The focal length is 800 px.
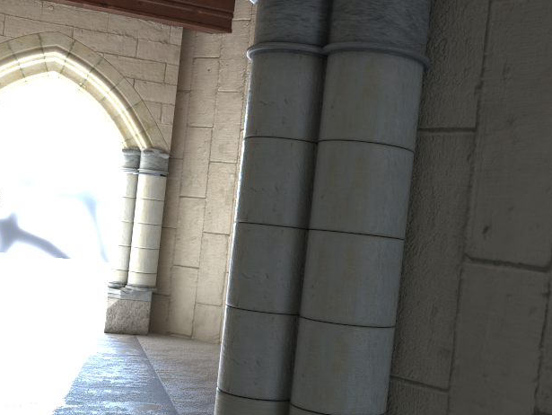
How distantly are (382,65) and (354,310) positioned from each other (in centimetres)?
62

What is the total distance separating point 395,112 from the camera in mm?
2020

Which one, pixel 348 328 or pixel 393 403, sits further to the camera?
pixel 393 403

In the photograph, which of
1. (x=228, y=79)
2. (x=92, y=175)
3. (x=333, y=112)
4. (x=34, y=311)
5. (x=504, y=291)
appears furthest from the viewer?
(x=92, y=175)

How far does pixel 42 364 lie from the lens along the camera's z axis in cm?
559

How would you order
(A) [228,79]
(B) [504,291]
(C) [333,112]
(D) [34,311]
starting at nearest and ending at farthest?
(B) [504,291] < (C) [333,112] < (A) [228,79] < (D) [34,311]

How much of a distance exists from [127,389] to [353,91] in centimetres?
347

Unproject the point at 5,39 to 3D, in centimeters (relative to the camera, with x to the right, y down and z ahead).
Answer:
(-237, -147, 738)

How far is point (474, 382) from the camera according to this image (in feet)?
6.40

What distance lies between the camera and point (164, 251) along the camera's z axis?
7914 mm

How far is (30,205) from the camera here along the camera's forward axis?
9.19m

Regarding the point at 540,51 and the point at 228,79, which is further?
the point at 228,79

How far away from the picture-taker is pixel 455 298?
2.02 m

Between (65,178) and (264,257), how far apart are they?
756cm

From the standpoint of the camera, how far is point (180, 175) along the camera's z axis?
790 centimetres

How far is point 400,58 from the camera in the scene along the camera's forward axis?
2025 millimetres

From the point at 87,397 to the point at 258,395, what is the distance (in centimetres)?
282

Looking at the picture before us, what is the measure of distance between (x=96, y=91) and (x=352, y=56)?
6.02 meters

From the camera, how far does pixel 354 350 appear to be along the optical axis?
1983 mm

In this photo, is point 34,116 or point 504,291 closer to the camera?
point 504,291

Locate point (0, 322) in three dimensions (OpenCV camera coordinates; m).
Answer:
(-2.55, 1.07, 7.56)

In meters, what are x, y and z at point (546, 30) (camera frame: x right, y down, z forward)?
(0.66, -0.43, 1.93)

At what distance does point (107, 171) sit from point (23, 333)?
9.43 feet
